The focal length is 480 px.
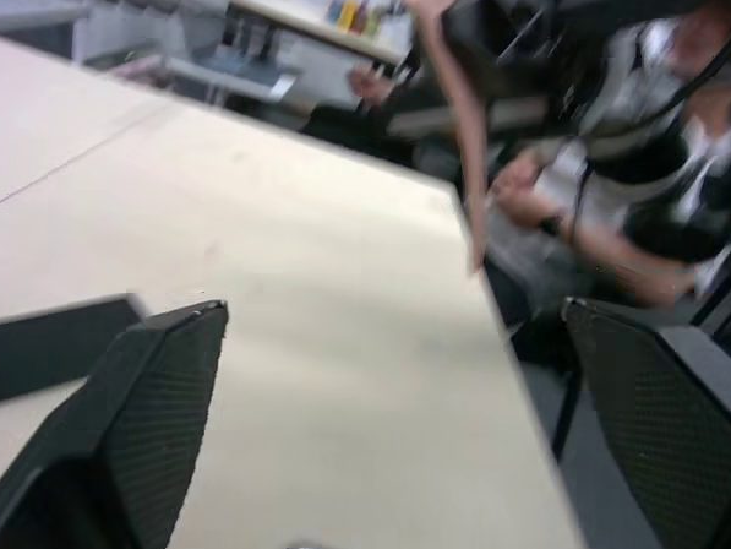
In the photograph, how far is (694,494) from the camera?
0.07 metres

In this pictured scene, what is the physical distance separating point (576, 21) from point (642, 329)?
13.7 centimetres

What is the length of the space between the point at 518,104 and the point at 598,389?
13.7 centimetres

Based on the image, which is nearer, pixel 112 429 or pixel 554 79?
pixel 112 429

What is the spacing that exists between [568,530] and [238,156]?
0.44 meters

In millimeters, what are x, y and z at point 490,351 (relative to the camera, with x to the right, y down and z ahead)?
(87, 54, 339)

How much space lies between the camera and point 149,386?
65mm

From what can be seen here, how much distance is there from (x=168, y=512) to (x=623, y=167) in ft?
1.05

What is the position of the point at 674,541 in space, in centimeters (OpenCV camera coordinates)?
(4.4, 3.8, 6.8)

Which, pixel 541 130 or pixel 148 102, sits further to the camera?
pixel 148 102

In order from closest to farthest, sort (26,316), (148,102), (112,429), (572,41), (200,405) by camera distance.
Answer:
(112,429) < (200,405) < (572,41) < (26,316) < (148,102)

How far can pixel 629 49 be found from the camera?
184mm

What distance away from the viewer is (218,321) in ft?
0.31

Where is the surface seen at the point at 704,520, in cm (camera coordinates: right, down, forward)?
(4.5, 3.2, 6.3)

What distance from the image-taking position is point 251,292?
0.32m

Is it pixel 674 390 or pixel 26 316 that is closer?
pixel 674 390

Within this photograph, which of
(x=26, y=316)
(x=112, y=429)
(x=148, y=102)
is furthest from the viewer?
(x=148, y=102)

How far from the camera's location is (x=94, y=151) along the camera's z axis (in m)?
0.42

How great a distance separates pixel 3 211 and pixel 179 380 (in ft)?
1.07

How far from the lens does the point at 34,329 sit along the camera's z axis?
242mm

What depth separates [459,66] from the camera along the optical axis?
0.19 m

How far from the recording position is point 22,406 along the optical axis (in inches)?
8.14

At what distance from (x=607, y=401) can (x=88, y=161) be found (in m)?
0.43
